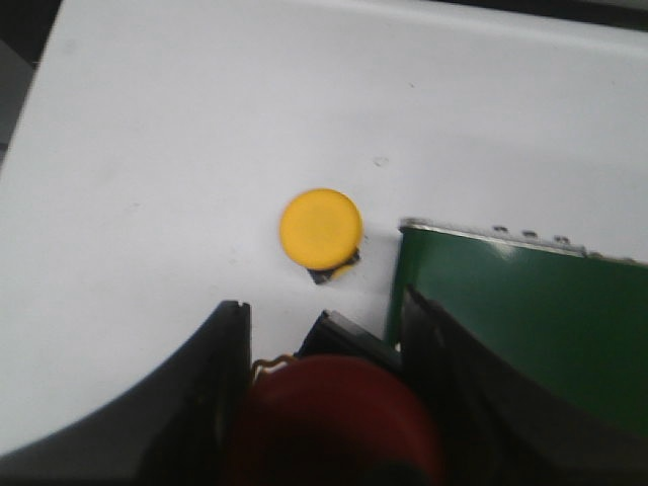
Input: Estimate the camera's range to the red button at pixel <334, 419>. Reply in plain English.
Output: Seen from the camera, the red button at pixel <334, 419> lies at a depth of 9.1 cm.
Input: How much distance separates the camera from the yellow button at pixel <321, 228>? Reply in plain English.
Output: The scene depth at the yellow button at pixel <321, 228> is 22.3 cm.
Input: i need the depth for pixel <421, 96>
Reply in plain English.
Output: As far as I can tell, pixel <421, 96> is 31.8 cm from the camera.
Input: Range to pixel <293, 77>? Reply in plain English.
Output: From where the picture was taken, pixel <293, 77> is about 32.3 cm away.
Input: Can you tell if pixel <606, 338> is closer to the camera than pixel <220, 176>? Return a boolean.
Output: True
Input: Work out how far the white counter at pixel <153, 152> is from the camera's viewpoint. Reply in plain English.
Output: The white counter at pixel <153, 152> appears at a camera distance of 31.3 cm.
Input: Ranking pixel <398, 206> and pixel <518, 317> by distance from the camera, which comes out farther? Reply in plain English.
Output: In this photo, of pixel <398, 206> and pixel <518, 317>, the more distant one is pixel <398, 206>.
